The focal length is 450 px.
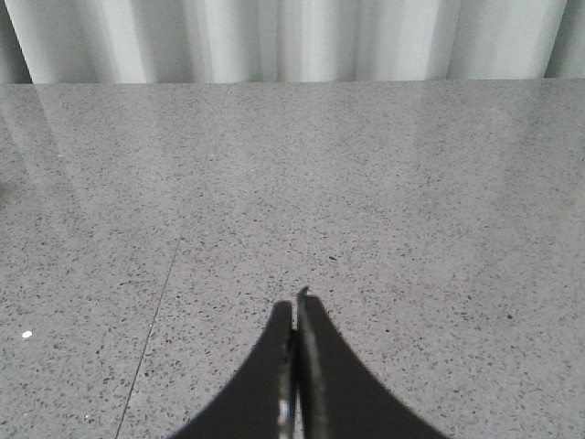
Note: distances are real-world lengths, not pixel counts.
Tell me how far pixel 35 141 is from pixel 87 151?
70 mm

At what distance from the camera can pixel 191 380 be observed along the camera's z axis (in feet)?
0.877

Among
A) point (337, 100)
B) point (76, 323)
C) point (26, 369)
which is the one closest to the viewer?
point (26, 369)

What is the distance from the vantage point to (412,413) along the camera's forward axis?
67 millimetres

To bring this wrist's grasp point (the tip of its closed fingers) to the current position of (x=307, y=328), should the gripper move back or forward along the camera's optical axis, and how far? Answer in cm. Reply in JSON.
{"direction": "back", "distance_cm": 2.2}

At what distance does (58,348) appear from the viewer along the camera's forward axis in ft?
0.939

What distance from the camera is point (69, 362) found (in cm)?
27.8

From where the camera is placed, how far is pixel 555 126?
513mm

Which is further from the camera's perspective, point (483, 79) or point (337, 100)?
point (483, 79)

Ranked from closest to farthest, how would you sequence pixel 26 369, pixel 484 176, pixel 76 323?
pixel 26 369, pixel 76 323, pixel 484 176

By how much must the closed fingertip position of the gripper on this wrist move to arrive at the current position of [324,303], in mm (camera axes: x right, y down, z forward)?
(21, 33, 196)

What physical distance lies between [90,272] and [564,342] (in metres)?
0.329

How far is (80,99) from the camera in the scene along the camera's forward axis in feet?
1.942

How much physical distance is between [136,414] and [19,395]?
72 millimetres

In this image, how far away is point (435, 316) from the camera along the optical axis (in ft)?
0.993

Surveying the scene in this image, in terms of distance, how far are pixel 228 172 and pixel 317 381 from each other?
381mm

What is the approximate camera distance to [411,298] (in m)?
0.315

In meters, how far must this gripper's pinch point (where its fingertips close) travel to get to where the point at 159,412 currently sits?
0.175

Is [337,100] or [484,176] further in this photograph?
[337,100]

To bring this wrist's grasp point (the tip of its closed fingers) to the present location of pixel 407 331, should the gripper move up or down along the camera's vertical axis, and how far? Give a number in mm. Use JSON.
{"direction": "down", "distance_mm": 48}

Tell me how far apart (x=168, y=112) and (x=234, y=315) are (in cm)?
33.7

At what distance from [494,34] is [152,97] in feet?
1.533

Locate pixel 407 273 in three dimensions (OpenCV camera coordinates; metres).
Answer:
(0.087, 0.048, 0.333)

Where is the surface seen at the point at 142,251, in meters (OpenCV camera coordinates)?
(-0.116, 0.033, 0.356)

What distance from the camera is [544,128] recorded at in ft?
1.679

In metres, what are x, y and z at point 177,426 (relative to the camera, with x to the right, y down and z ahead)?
(-0.061, 0.118, 0.246)

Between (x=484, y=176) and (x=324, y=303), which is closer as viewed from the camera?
(x=324, y=303)
